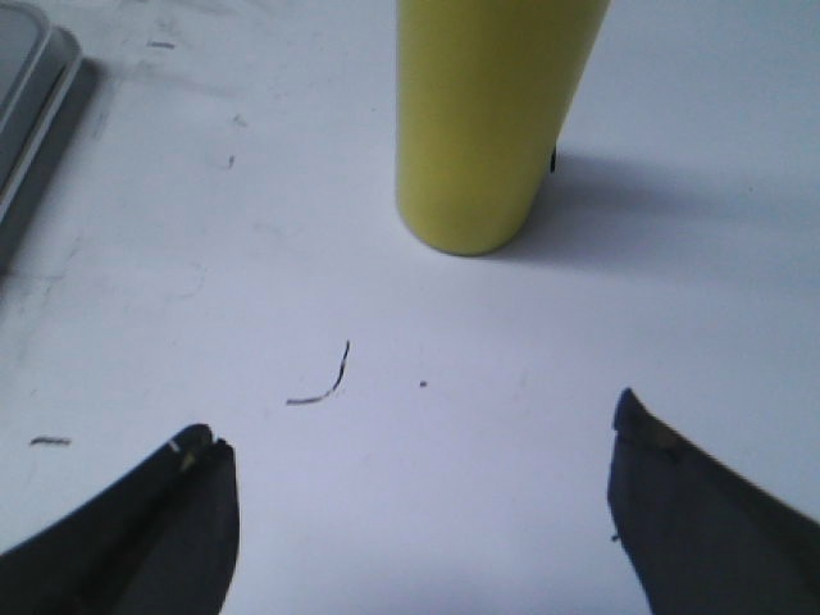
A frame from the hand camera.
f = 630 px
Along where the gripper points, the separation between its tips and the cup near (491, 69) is 0.10 metres.
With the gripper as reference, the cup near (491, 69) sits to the right.
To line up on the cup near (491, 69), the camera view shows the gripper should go up.
